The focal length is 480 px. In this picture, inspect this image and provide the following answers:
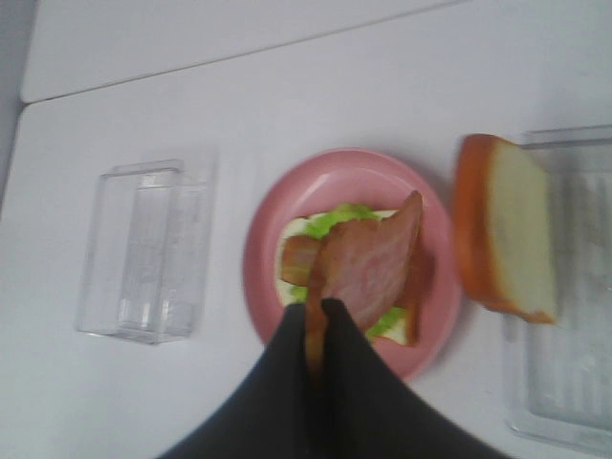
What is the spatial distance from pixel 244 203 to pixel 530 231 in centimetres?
29.7

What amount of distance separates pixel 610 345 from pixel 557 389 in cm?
4.6

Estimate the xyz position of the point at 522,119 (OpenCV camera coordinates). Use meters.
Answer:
(0.172, -0.074, 0.383)

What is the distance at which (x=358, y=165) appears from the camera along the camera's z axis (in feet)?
1.430

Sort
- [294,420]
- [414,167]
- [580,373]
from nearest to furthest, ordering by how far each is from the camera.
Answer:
[294,420]
[580,373]
[414,167]

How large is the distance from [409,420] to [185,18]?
0.653 m

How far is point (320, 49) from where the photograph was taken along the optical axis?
505 millimetres

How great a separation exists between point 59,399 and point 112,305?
145mm

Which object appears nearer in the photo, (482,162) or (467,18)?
(482,162)

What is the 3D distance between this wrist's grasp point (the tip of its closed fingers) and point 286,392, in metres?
0.042

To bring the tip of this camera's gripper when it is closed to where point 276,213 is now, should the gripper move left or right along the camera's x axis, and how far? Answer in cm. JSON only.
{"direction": "left", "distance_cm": 2.9}

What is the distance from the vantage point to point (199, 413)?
0.488 metres

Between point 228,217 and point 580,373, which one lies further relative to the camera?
point 228,217

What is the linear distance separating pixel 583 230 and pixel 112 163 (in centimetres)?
55.9

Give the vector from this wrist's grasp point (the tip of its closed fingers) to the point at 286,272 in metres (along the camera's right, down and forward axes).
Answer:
(-0.018, 0.023, 0.306)

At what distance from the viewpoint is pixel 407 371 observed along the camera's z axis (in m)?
0.366

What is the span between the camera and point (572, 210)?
1.154 feet

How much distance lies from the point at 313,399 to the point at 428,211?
313 millimetres

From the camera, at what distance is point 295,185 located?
0.463 metres

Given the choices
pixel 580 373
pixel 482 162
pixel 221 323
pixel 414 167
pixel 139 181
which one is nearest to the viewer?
pixel 482 162

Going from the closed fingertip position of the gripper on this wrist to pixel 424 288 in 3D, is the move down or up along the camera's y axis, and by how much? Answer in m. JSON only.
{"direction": "down", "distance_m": 0.030}

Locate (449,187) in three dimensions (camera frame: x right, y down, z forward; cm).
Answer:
(12.1, -2.0, 40.1)

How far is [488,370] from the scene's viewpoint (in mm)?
358

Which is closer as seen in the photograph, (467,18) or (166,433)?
(467,18)

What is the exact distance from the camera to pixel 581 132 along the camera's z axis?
359 millimetres

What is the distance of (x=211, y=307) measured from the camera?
508mm

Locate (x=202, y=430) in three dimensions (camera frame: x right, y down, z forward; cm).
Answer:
(-1.5, 3.1, 6.9)
